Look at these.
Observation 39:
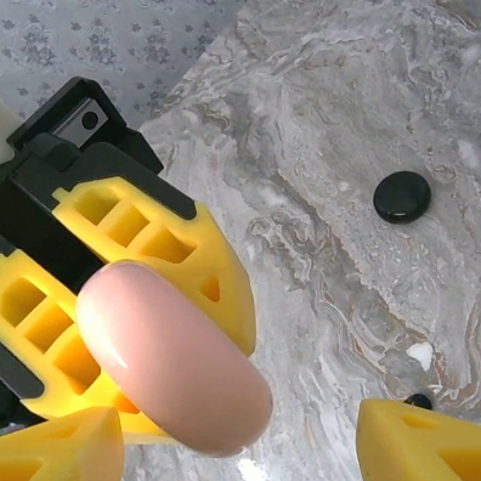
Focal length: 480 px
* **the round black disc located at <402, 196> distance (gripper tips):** 35.3 cm
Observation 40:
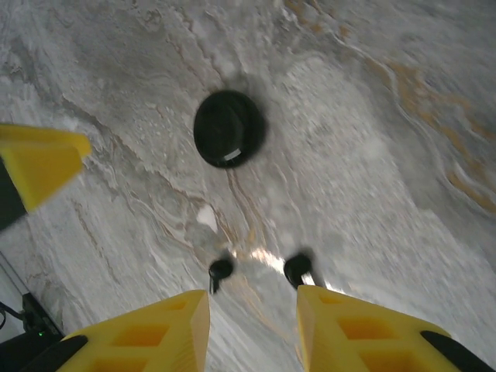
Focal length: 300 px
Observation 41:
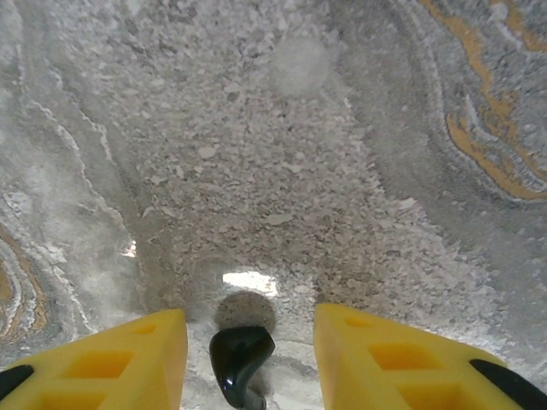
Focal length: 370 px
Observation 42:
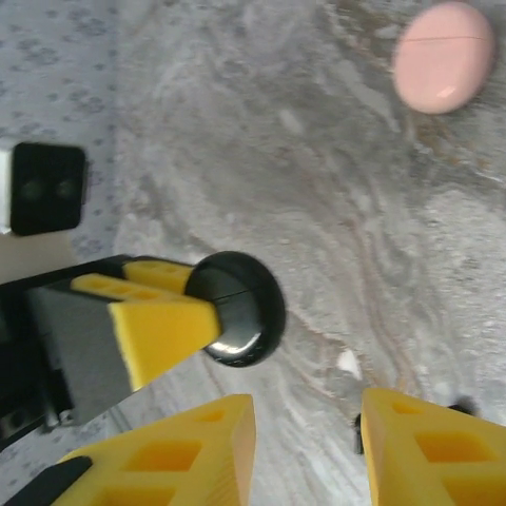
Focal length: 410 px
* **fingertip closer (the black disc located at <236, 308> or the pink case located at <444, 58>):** the black disc
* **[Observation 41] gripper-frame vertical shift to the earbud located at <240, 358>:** down 0.6 cm
